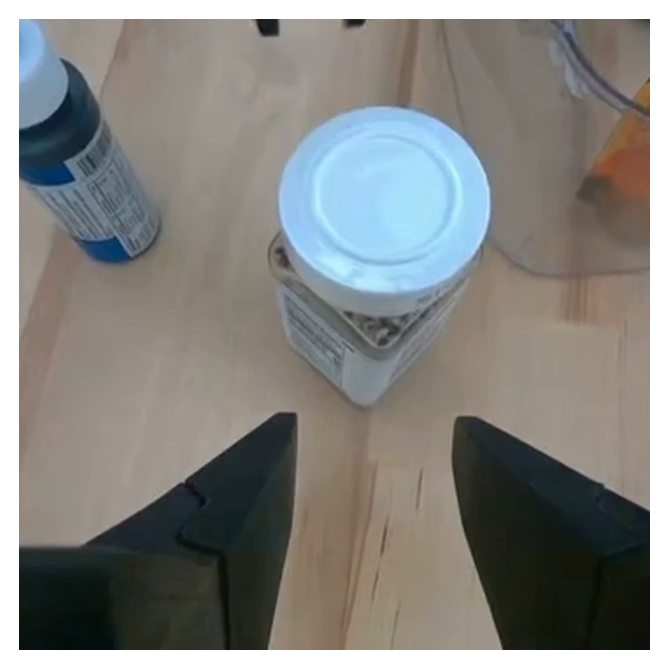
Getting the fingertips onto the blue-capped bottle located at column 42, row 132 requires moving 0.092 m left, 0.054 m up and 0.072 m forward.
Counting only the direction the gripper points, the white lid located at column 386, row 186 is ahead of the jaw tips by 0.029 m.
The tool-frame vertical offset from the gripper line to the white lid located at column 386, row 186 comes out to 0.043 m up.
